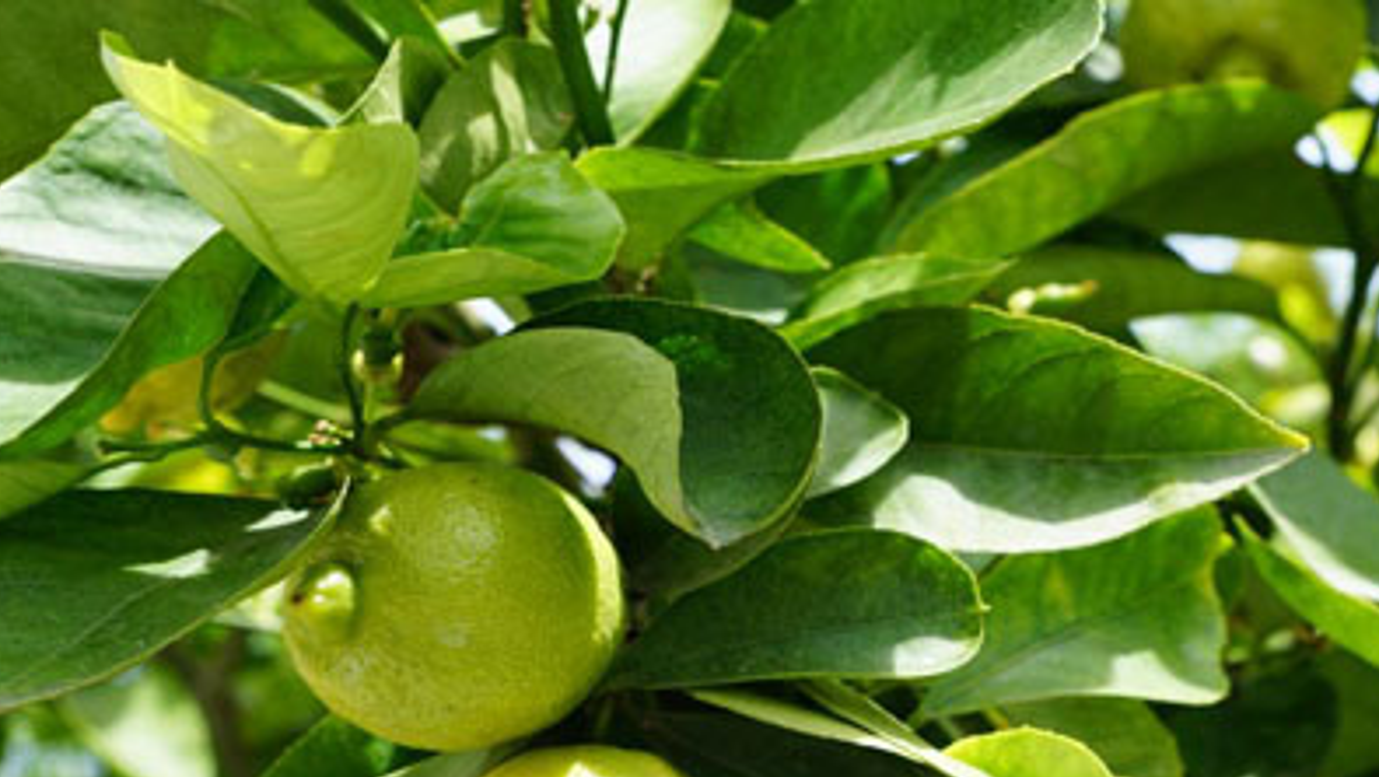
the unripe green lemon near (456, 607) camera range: 66cm
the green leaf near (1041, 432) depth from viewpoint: 73cm
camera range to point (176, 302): 66cm
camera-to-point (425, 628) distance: 66cm
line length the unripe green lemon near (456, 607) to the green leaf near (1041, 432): 14cm
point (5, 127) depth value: 74cm
